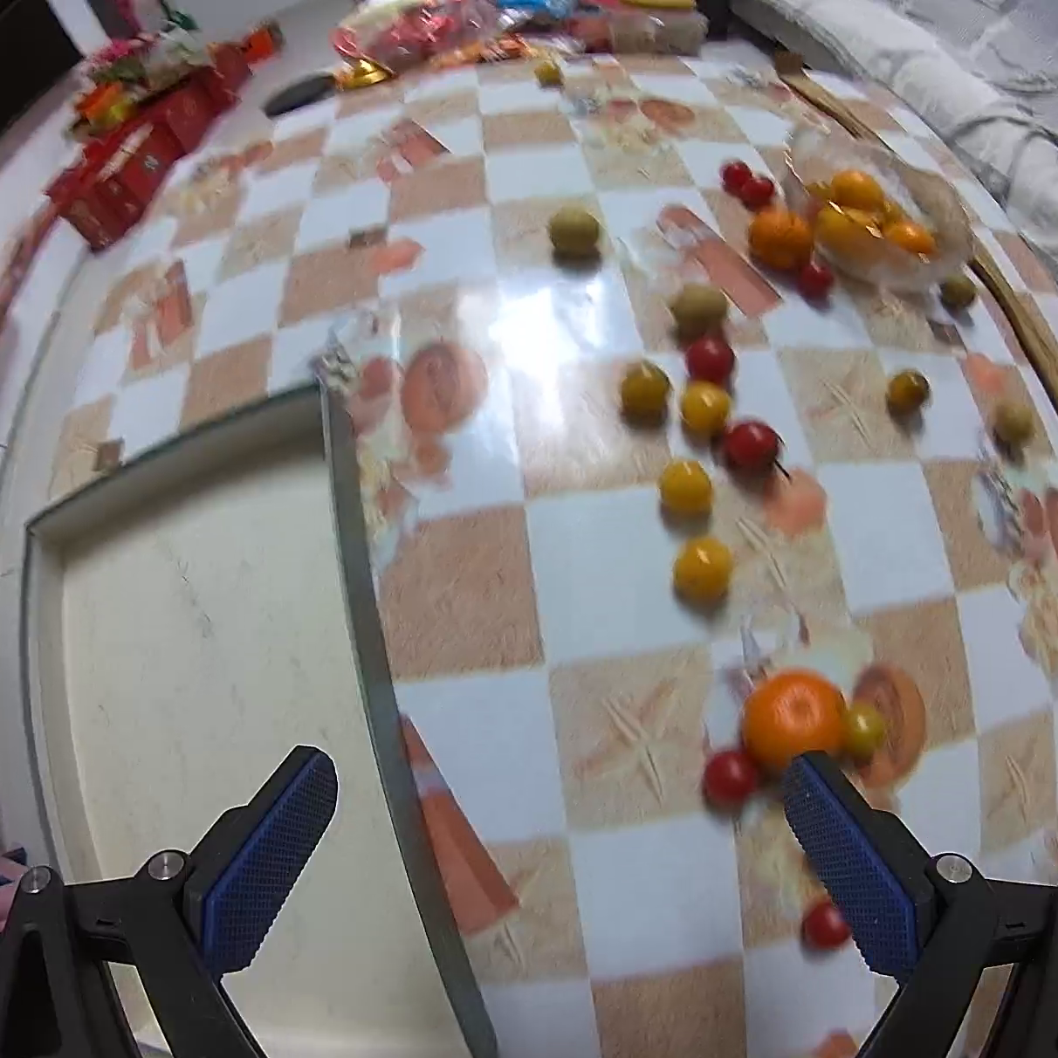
* **est. distance the yellow cherry tomato at pixel (x=704, y=403) to the small yellow tomato at pixel (x=684, y=486) (metres):** 0.04
* **the small yellow tomato at pixel (x=684, y=486) aperture needed (metres):** 0.02
* **closer to camera (the small yellow tomato at pixel (x=684, y=486) vs the orange at pixel (x=792, y=715)):** orange
